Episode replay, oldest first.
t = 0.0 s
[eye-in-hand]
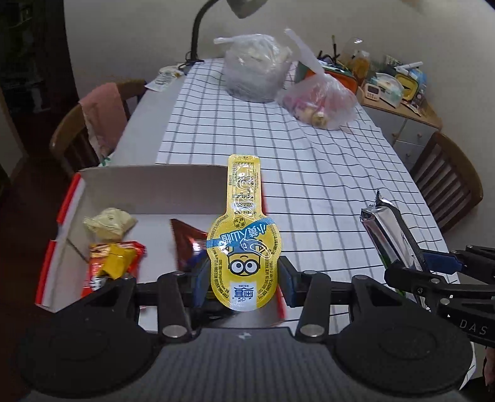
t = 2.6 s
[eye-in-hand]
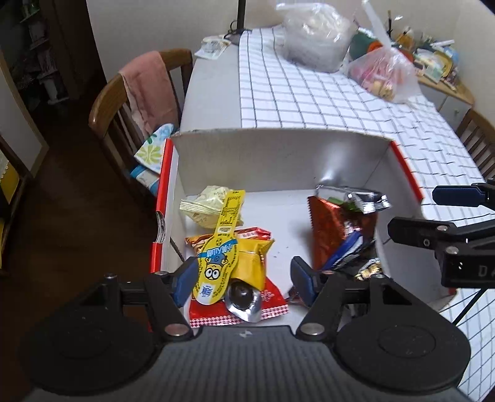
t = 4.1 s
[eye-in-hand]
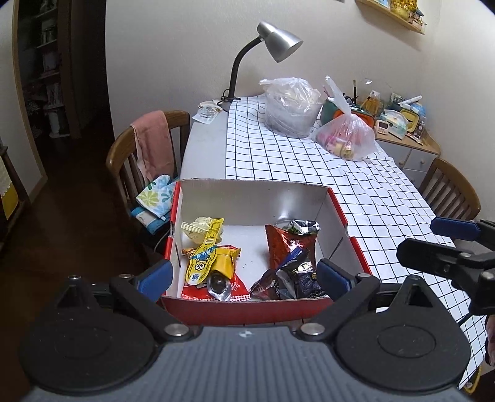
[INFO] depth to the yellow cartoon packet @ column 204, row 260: 330 millimeters
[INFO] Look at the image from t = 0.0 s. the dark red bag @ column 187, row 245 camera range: 300 millimeters
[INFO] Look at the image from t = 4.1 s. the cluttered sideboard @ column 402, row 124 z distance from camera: 930 millimeters
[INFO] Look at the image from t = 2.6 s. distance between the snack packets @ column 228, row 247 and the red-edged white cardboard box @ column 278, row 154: 126 millimeters
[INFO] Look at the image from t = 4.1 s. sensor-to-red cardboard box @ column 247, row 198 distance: 418 millimeters
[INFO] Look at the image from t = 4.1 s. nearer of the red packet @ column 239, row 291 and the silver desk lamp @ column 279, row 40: the red packet
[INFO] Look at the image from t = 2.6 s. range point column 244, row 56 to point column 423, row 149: 536 millimeters
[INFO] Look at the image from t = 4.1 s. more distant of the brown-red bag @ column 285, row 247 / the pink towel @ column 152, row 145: the pink towel
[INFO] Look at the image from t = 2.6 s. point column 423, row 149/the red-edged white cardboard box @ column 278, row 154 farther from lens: point column 423, row 149
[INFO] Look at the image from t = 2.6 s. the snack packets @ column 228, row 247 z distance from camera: 216 millimeters
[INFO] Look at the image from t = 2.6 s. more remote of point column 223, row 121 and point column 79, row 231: point column 79, row 231
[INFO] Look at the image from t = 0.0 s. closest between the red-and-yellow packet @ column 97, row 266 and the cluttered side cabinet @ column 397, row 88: the red-and-yellow packet
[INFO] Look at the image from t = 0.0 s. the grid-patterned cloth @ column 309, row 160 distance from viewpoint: 529 millimeters
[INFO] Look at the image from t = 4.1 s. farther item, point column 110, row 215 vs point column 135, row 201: point column 110, row 215
